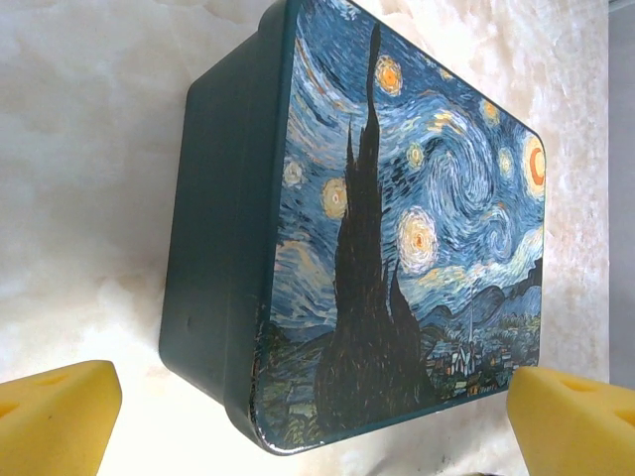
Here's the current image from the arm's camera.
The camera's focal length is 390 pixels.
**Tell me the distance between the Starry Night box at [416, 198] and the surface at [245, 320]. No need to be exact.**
about 7 cm

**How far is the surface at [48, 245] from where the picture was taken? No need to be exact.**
about 13 cm

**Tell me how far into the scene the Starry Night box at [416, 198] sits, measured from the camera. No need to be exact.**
about 14 cm

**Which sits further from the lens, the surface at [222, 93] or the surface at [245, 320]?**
the surface at [222, 93]

